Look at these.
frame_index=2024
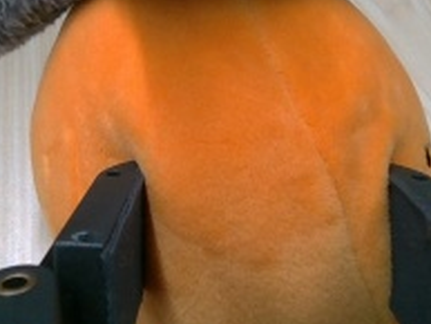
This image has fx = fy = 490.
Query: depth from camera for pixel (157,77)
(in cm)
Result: ~9.3 centimetres
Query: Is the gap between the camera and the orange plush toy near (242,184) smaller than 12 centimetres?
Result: yes
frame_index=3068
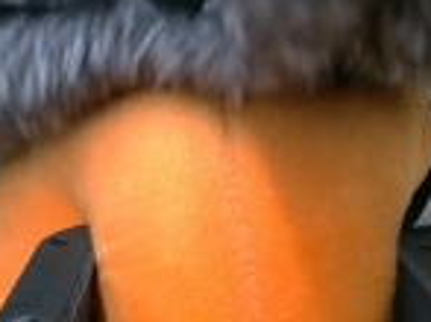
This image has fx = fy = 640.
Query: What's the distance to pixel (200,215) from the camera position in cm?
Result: ~7.8 centimetres
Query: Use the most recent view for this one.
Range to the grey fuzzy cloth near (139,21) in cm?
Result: ~9.6 centimetres
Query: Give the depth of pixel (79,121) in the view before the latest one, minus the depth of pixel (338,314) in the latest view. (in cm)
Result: 2.3 centimetres
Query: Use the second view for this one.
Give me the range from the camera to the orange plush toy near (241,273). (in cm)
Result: ~7.8 centimetres
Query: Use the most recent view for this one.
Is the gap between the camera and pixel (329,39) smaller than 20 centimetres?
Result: yes
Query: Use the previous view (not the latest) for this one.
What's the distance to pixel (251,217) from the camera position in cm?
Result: ~8.5 centimetres
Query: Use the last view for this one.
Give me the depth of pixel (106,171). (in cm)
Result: ~9.2 centimetres
